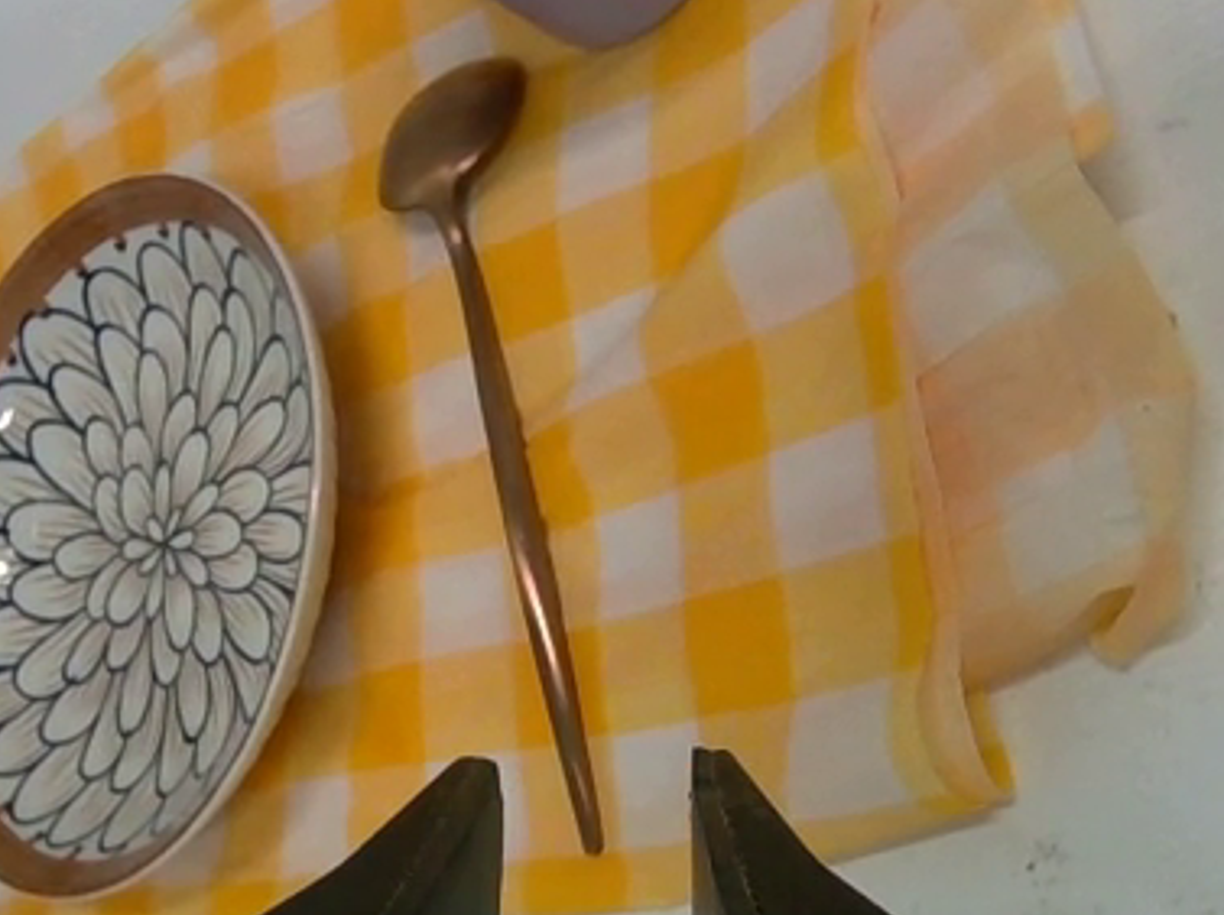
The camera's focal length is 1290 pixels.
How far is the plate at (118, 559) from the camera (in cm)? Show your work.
Actual span ≈ 20.1 cm
Edge pixels: (37, 893), (204, 186)
Apparent span = √((204 − 37)² + (893 − 186)²) = 726 px
Depth = focal length × actual span / apparent span = 1290 × 20.1 / 726 = 35.7 cm
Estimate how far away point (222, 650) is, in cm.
35.8
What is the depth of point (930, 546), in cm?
23.2
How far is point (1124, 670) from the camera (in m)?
0.226
